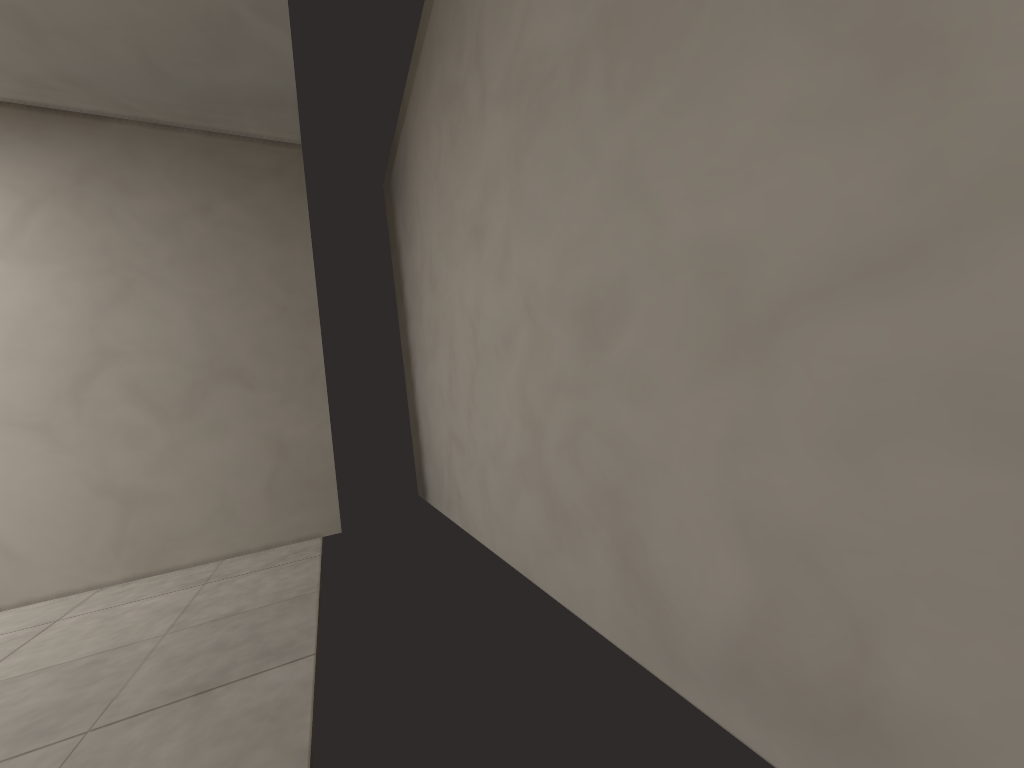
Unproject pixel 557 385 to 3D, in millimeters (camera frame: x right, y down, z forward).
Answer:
(159, 5, 1395)

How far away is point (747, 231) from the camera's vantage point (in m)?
0.741

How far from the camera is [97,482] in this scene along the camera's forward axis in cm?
243.5

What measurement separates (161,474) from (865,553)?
3.429m

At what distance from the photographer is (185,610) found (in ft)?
6.315

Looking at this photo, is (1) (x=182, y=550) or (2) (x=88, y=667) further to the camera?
(1) (x=182, y=550)

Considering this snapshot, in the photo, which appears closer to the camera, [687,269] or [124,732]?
[687,269]

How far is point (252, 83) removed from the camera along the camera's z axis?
2516mm

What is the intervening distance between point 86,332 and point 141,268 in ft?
1.665

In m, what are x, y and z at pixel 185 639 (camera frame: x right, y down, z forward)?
(-1.342, 1.050, 1.639)

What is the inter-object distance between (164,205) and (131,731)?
2.991m

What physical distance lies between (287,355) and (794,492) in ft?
10.228

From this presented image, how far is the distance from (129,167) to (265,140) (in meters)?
0.867

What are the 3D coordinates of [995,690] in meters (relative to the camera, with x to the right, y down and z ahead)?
(0.617, 0.391, 0.509)

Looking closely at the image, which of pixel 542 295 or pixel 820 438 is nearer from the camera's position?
pixel 820 438

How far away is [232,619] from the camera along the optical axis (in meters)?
1.766

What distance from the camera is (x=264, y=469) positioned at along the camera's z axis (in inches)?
110.27

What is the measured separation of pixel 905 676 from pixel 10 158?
14.544ft

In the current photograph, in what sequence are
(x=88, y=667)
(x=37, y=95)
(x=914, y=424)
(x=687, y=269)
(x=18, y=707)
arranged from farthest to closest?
(x=37, y=95) > (x=88, y=667) > (x=18, y=707) > (x=687, y=269) > (x=914, y=424)

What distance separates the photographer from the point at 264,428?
282.4 centimetres

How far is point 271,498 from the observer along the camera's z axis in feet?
9.191

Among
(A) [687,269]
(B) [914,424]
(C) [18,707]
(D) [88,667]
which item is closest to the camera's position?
(B) [914,424]

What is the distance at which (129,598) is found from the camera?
217.4 cm
